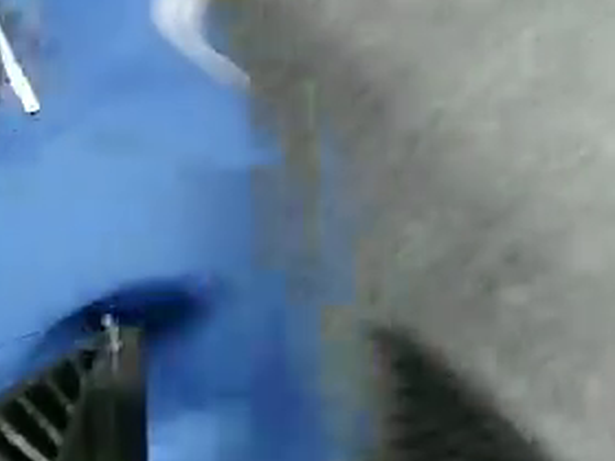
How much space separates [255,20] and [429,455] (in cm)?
20.6

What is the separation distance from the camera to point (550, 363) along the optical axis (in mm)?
296

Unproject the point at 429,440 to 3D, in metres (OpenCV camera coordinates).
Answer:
(0.012, 0.022, 0.106)

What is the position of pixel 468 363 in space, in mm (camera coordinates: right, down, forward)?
(46, 38, 294)

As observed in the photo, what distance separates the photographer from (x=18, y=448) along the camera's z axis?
0.349ft

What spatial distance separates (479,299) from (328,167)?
5.7 cm

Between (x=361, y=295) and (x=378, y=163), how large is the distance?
3.8 cm

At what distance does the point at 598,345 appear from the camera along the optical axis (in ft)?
0.973

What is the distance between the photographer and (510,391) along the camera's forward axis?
295 millimetres

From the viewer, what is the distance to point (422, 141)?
29.4cm

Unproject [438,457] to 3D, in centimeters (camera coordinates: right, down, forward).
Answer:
(1.3, 2.3, 10.3)

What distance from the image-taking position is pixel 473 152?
0.966 ft

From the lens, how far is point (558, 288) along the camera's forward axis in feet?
0.971

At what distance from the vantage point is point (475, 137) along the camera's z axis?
29.5 centimetres

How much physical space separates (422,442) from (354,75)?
198mm

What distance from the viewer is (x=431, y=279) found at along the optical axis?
294mm
